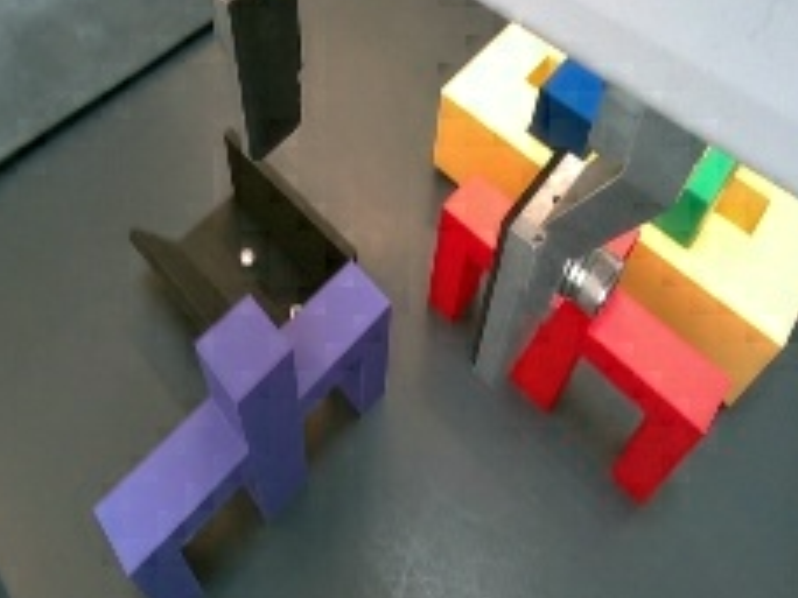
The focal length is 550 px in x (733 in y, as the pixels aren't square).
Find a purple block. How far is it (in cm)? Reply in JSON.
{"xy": [250, 428], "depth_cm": 23.8}
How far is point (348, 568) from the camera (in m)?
0.29
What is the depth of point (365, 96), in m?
0.46
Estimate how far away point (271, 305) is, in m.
0.36
